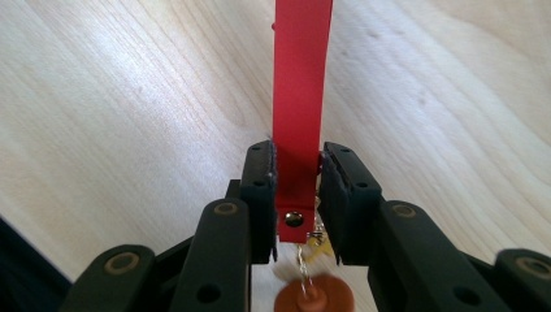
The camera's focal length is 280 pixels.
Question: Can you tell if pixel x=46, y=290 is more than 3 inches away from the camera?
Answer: Yes.

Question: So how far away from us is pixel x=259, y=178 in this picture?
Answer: 3.1 inches.

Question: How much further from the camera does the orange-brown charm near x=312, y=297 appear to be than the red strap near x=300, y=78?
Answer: 3.0 inches.

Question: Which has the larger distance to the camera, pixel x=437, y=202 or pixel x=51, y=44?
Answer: Pixel x=437, y=202.

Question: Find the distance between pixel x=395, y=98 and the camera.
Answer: 5.7 inches.

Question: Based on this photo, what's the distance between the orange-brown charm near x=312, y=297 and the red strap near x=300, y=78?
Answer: 5.1 inches.

